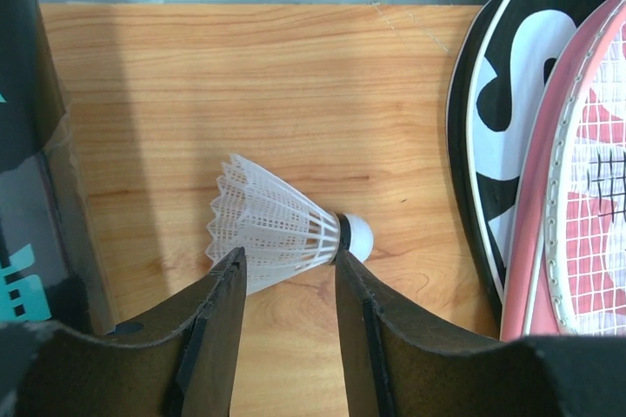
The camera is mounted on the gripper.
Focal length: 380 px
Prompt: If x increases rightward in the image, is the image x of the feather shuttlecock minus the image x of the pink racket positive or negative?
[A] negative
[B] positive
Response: [A] negative

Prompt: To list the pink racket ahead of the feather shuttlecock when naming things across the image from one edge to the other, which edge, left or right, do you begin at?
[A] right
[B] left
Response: [A] right

